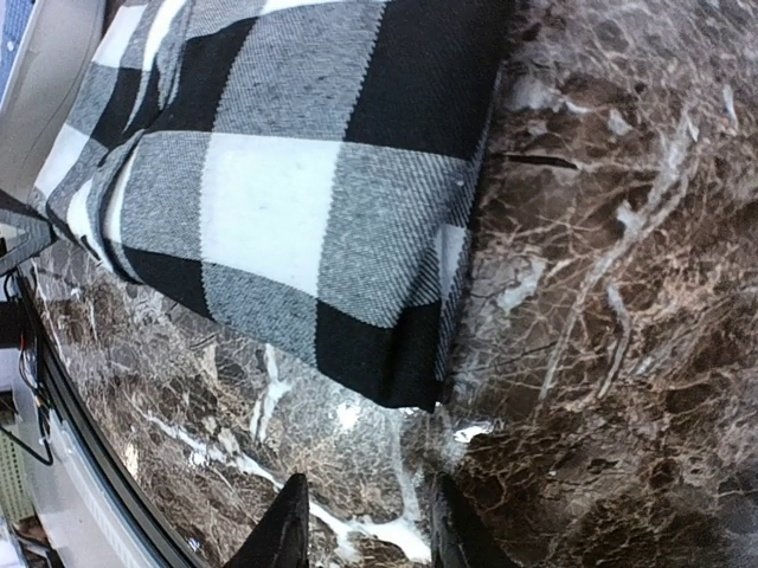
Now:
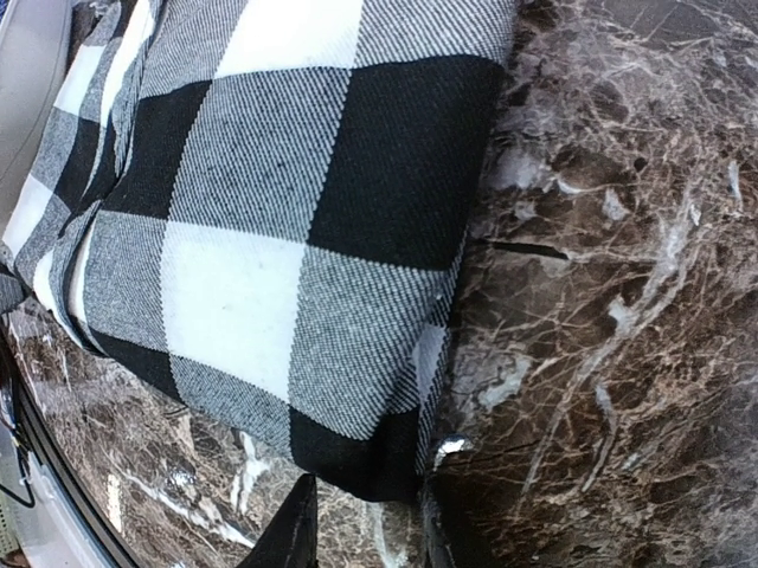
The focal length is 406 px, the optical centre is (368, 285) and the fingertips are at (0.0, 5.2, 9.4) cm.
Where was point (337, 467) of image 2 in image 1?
[359, 363]
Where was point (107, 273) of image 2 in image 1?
[148, 187]
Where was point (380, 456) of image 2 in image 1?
[402, 352]
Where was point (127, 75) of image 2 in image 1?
[174, 20]
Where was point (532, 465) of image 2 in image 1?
[549, 369]
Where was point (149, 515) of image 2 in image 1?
[167, 456]
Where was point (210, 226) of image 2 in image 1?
[253, 134]
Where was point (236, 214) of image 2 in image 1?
[278, 123]
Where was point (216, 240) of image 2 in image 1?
[258, 146]
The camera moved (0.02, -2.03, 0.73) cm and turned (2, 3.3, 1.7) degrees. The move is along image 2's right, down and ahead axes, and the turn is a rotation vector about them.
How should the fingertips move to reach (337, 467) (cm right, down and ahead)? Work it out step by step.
Match in image 1: (359, 363)
Lens distortion: too large to triangulate
Depth ~ 8.5 cm
Right of the camera ~ -0.7 cm
Down from the camera ~ 4.1 cm
From the fingertips = (right, down, depth) - fingertips = (-0.7, 4.1, 8.5) - (0.0, 5.2, 9.4) = (-0.7, -1.1, -0.9) cm
Between the fingers? maybe
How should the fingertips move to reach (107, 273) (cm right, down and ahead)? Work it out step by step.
Match in image 1: (148, 187)
Lens distortion: too large to triangulate
Depth ~ 10.2 cm
Right of the camera ~ -7.6 cm
Down from the camera ~ -0.3 cm
From the fingertips = (right, down, depth) - fingertips = (-7.6, -0.3, 10.2) - (0.0, 5.2, 9.4) = (-7.6, -5.5, 0.8) cm
Between the fingers? no
